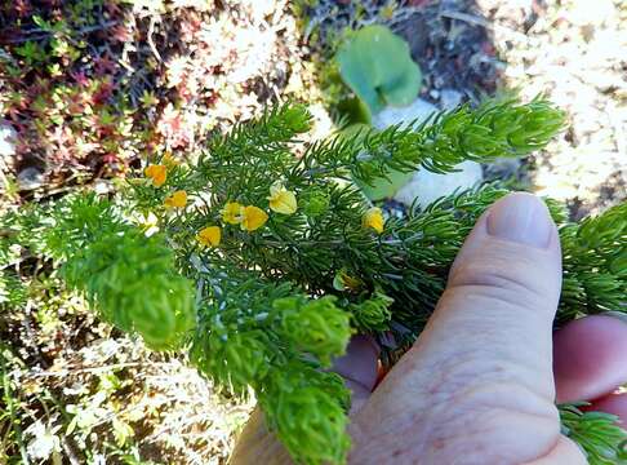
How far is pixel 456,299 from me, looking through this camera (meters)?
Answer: Approx. 0.299 m
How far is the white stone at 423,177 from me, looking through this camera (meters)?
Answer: Approx. 0.544 m
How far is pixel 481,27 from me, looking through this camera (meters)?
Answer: Approx. 0.595 m
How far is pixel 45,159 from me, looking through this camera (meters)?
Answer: Approx. 0.448 m
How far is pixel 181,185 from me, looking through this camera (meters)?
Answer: Approx. 0.332 m
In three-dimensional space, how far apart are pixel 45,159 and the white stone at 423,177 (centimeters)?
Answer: Approx. 21.5 cm
